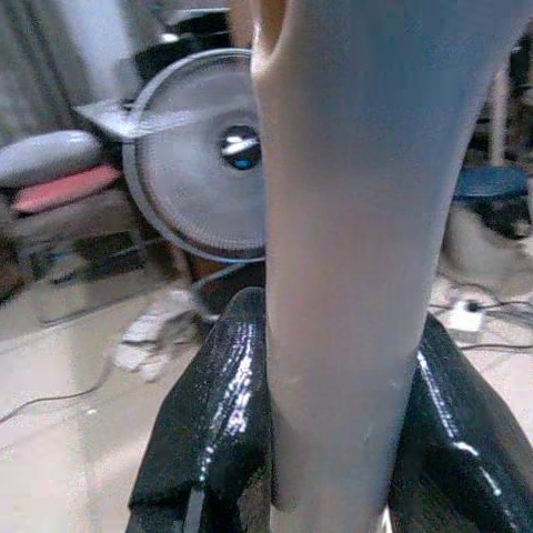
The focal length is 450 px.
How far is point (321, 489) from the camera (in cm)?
6.8
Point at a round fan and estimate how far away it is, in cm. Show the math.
Location: (194, 166)
Endpoints: (183, 59), (201, 256)
Apparent size = √((201 - 183)² + (256 - 59)²) = 198 px
Real size ≈ 38.7 cm
Depth = focal length × real size / apparent size = 450 × 38.7 / 198 = 88.0 cm
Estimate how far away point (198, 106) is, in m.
0.88
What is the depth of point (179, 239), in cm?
87.1
